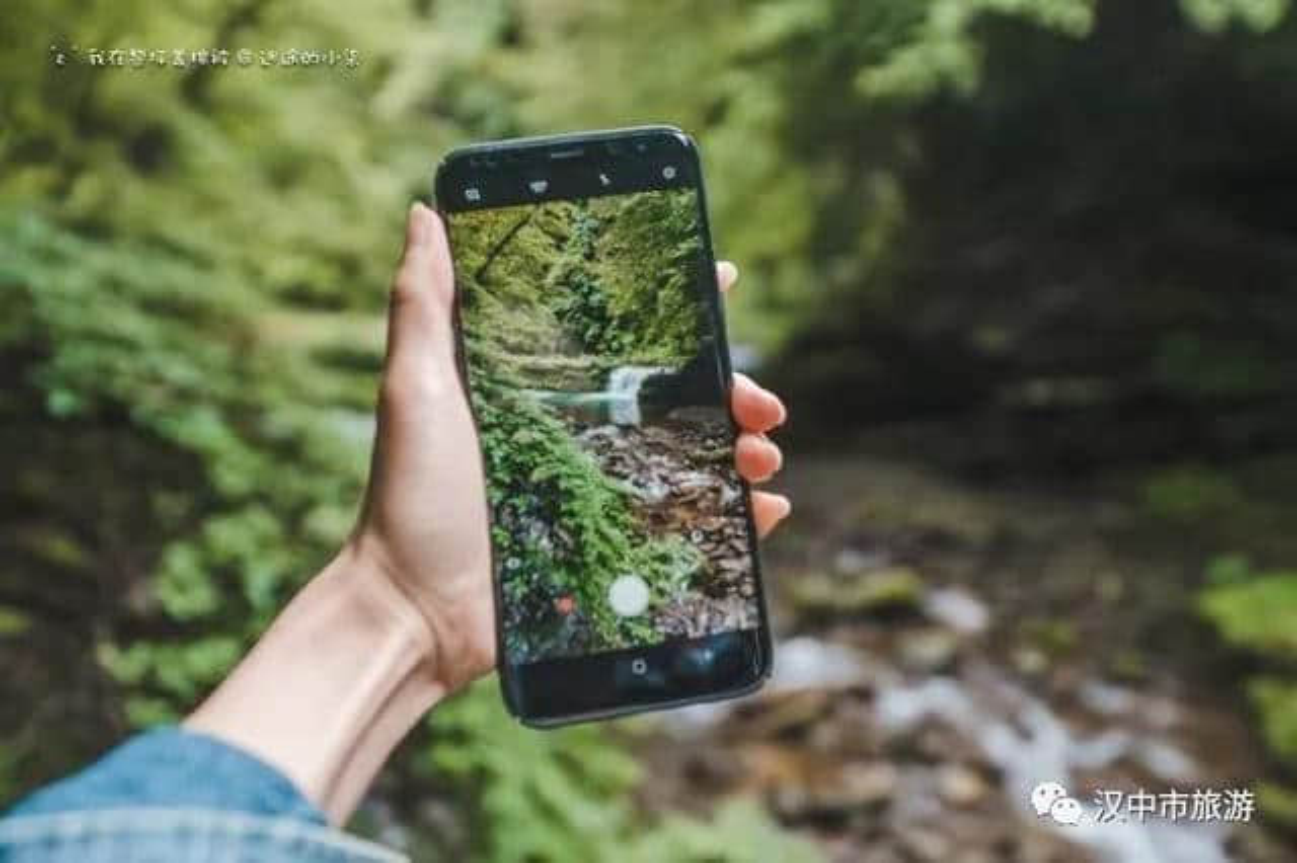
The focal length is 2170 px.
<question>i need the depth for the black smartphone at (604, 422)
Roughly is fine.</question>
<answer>54 centimetres</answer>
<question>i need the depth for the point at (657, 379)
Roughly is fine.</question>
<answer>54 centimetres</answer>
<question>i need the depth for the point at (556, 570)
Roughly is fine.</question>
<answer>54 centimetres</answer>
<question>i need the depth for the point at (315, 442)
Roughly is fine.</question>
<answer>74 centimetres</answer>
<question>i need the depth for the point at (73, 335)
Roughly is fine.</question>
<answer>74 centimetres</answer>
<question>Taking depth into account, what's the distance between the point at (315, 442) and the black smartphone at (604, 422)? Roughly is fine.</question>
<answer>23 centimetres</answer>
